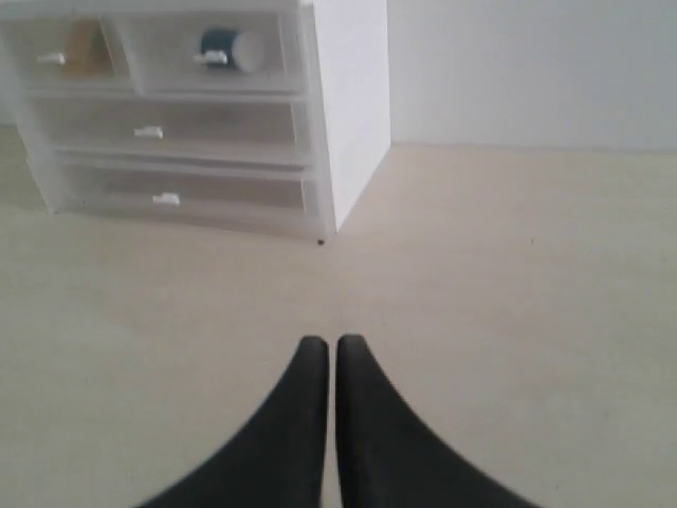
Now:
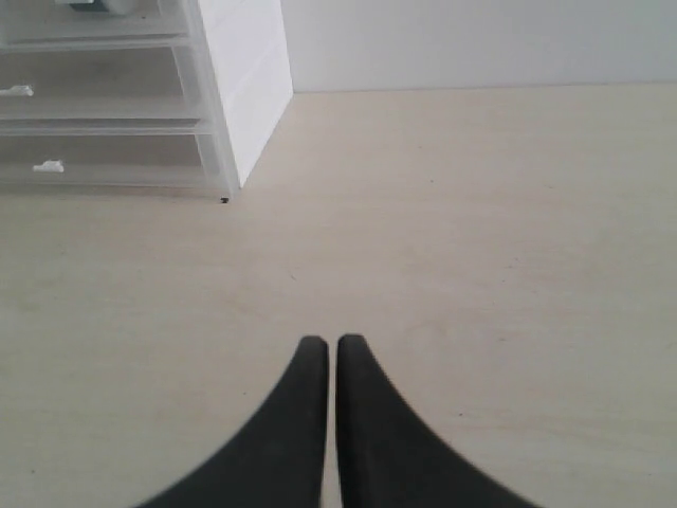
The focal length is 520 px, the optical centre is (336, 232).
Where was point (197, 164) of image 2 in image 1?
[299, 207]
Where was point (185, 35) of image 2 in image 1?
[304, 93]
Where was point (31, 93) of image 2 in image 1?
[161, 135]
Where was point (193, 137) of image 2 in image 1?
[299, 182]
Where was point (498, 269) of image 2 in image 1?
[599, 341]
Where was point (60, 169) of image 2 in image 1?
[177, 202]
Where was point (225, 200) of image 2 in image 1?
[322, 242]
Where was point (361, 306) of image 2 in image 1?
[452, 363]
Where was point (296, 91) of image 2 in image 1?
[395, 141]
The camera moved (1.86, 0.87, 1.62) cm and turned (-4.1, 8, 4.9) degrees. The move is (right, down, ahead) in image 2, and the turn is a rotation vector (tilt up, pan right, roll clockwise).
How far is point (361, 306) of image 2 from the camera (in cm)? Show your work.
In image 1: (452, 363)
Lens distortion: small
Without the rotation = (452, 363) rotated by (4.1, -8, -4.9) degrees = (385, 315)
Shift in x = 385 - 361 = 24 px
Pixels from centre = 385 - 336 = 49 px
Depth = (focal length * move right - pixels from centre * move ahead) / shift = (520 * 1.86 - 49 * 1.62) / 24 = (967.2 - 79.38) / 24 = 887.82 / 24 = 37.0 cm
